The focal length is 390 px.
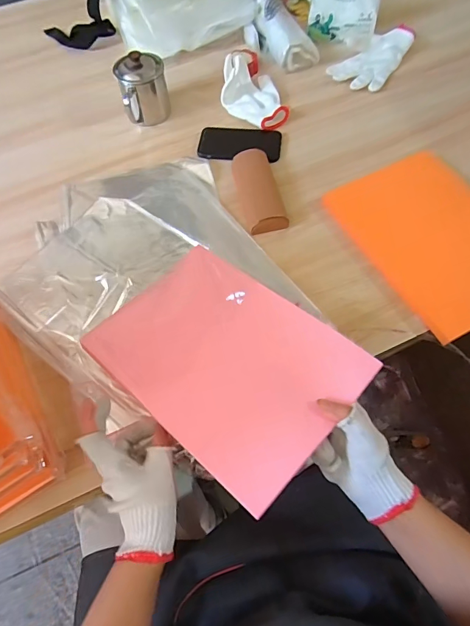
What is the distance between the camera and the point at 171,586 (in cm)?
43.1

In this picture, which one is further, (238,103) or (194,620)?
(238,103)

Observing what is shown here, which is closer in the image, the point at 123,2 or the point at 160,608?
the point at 160,608

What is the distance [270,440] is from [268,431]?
0.033 feet

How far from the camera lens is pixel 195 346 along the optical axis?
482mm

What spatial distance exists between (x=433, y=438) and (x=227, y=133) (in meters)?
1.063

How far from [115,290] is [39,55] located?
733mm

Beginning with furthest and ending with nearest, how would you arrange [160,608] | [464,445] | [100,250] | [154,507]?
1. [464,445]
2. [100,250]
3. [160,608]
4. [154,507]

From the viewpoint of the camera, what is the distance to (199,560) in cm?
44.7

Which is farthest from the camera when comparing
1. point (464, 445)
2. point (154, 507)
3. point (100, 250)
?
point (464, 445)

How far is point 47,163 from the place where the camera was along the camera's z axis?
0.729 m

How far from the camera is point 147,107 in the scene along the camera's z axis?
2.444 ft

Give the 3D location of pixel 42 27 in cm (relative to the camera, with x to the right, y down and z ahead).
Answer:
(-47.3, -70.4, 95.2)

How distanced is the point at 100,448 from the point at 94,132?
64.9cm

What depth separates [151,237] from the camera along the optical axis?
61.2 centimetres

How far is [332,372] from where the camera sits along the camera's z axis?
429 mm

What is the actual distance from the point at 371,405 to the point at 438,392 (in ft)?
0.627

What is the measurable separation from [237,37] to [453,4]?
0.544 meters

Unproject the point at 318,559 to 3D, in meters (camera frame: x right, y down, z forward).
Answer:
(0.098, 0.288, 0.451)

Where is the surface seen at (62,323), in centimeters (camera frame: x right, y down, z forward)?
(-24.2, 1.4, 54.1)

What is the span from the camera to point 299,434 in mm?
426

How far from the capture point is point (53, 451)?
445 mm

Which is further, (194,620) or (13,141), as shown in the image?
(13,141)
